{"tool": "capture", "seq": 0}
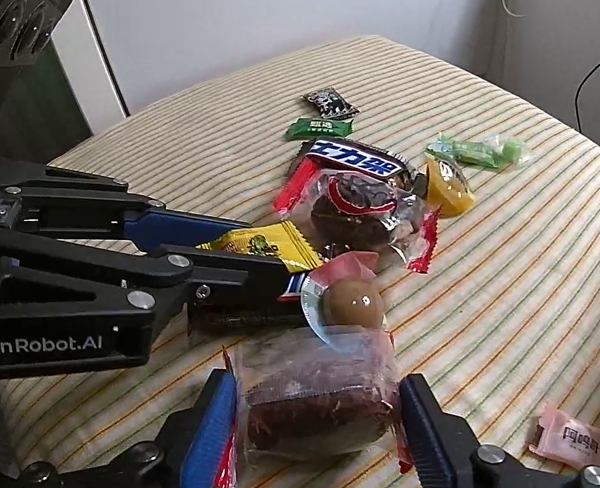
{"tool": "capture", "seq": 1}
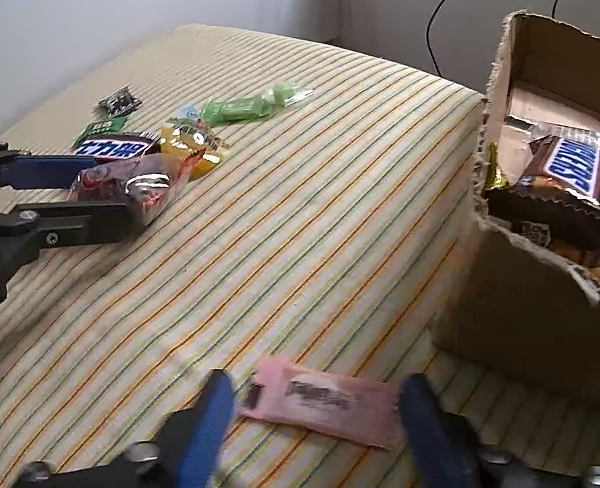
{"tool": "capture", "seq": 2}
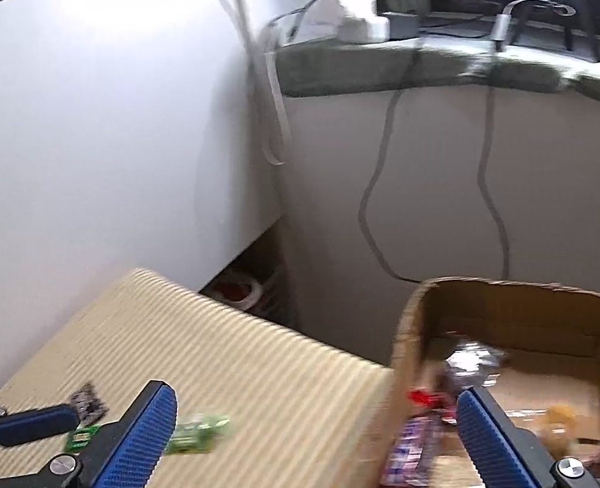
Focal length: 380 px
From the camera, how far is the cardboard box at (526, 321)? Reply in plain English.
Roughly 24.6cm from the viewpoint.

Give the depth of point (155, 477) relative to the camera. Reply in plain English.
Approximately 22.9cm.

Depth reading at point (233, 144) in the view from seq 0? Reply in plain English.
Roughly 26.2cm.

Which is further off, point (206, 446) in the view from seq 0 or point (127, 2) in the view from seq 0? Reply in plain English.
Point (127, 2) in the view from seq 0, it's more distant.

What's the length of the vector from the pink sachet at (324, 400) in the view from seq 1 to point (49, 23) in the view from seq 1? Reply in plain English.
~44.1cm

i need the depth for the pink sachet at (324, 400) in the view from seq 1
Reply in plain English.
Roughly 11.3cm from the viewpoint.

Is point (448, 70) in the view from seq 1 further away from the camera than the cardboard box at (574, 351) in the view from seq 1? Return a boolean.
True

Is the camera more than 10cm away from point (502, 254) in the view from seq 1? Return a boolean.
False

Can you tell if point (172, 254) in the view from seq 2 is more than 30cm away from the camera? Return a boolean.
True

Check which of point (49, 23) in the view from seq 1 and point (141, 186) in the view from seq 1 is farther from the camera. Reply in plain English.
Looks like point (49, 23) in the view from seq 1.

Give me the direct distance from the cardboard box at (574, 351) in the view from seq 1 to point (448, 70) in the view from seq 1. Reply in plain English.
My estimate is 54.8cm.

